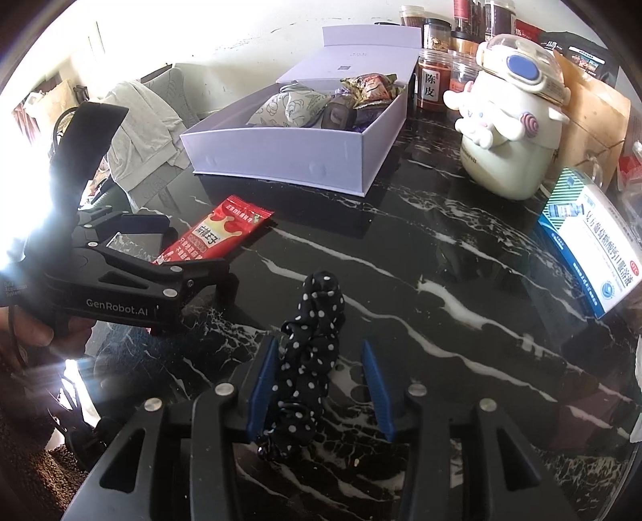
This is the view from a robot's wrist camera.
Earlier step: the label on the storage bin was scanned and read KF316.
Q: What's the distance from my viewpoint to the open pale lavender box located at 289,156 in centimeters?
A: 20.0
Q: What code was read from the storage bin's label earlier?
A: KF316
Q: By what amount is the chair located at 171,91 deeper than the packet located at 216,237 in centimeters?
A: 43.6
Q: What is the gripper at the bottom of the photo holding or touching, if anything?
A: Nothing; its jaws are open
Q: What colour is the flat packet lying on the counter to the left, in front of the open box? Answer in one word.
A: Red
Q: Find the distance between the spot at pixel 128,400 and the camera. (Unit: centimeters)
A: 12.1
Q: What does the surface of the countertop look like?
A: It is glossy black with white marble-like veins.
